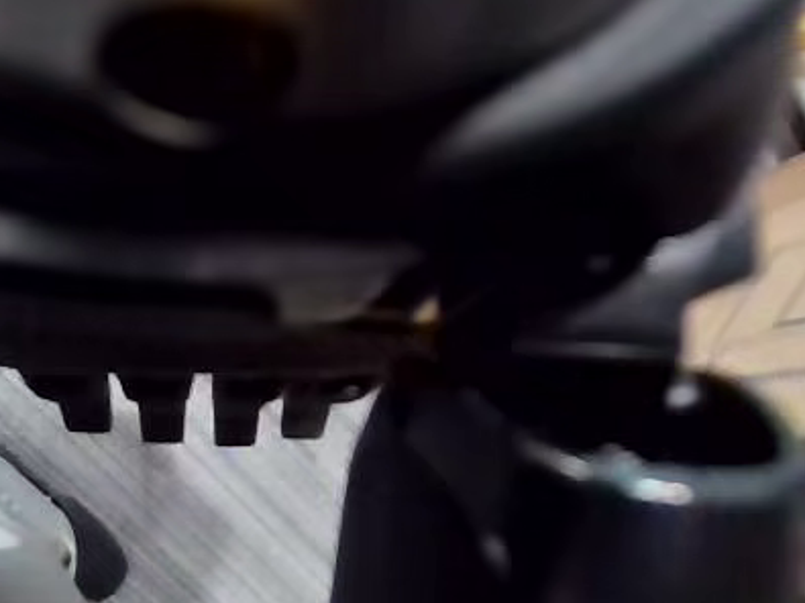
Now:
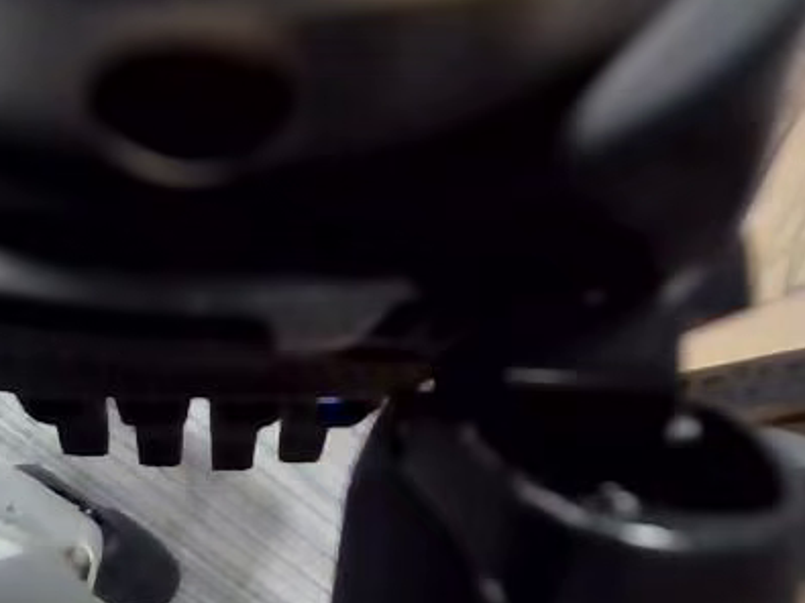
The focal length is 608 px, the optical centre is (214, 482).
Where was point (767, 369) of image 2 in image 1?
hidden
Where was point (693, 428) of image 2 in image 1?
on the gripper
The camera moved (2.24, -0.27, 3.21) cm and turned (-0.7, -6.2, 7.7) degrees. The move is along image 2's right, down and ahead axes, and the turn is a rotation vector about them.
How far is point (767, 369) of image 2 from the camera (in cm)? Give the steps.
Same point in image 1: hidden, so can't triangulate
Estimated depth ≈ 43.6 cm
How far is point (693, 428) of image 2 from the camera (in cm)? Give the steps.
Same point in image 1: it moves with the camera, so can't triangulate
Estimated depth ≈ 5.1 cm
